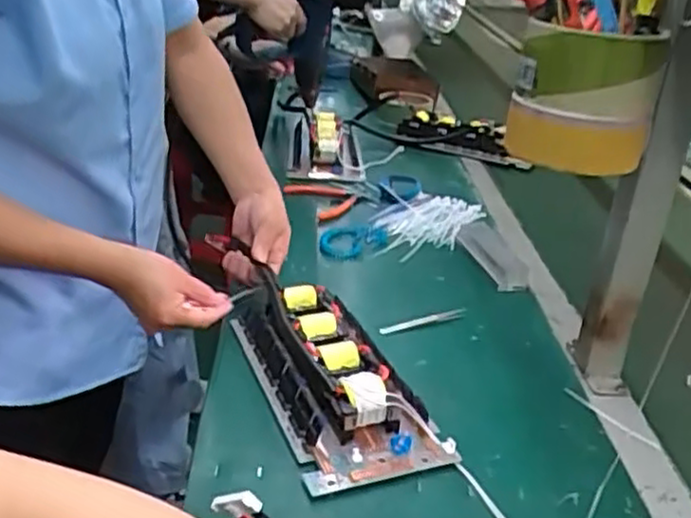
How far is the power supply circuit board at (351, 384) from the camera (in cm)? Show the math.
Edges: (260, 267), (360, 486)
Real size ~ 24.2 cm
Size in the image = sqrt((360 - 260)**2 + (486 - 267)**2) = 241 px
Focal length ~ 730 px
Distance from the camera = focal length * real size / size in the image = 730 * 24.2 / 241 = 73.3 cm
